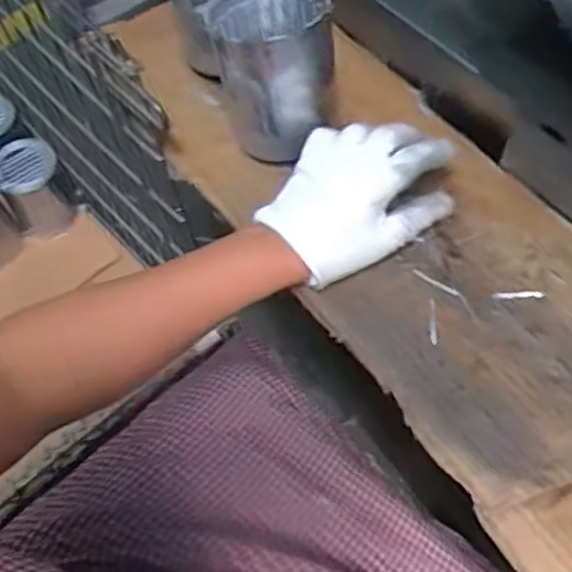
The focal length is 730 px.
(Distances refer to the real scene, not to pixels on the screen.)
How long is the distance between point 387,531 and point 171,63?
47.5cm

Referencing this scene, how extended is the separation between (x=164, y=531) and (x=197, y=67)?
15.72 inches

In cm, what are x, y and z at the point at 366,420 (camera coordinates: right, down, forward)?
(13.0, 21.8, 117.3)

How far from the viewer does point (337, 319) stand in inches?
20.97

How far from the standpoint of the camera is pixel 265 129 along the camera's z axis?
0.568 meters

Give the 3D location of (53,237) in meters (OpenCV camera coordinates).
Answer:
(-0.332, -0.069, 1.036)

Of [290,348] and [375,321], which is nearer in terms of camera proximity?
[375,321]

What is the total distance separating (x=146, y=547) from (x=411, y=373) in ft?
0.810

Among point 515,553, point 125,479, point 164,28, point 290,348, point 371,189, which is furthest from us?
point 290,348

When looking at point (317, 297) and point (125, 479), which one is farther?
point (125, 479)

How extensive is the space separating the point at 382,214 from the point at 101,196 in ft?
1.804

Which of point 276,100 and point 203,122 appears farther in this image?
point 203,122

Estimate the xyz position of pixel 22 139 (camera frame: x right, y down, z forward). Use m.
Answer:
(-0.353, -0.196, 0.974)

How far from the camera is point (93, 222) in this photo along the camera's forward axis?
105.6 cm

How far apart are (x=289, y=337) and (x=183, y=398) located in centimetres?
45.0

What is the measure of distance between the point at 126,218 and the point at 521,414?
62.3 cm

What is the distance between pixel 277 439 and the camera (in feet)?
2.278

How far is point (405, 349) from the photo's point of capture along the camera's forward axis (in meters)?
0.513

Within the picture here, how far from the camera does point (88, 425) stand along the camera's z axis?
823mm

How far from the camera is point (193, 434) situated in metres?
0.664

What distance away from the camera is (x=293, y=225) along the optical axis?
1.749ft

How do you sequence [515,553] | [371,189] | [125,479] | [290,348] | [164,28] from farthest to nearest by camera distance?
[290,348]
[164,28]
[125,479]
[371,189]
[515,553]

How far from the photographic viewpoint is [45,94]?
0.813m
